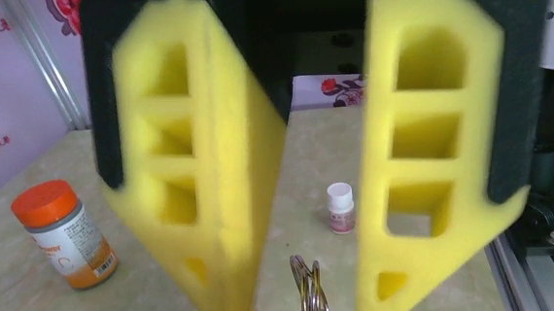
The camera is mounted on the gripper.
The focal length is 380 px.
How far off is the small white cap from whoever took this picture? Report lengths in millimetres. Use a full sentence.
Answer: The camera sees the small white cap at a depth of 395 mm.
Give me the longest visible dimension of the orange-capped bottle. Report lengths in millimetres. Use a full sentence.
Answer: The longest side of the orange-capped bottle is approximately 115 mm.
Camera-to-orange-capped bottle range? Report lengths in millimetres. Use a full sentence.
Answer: The depth of the orange-capped bottle is 361 mm.
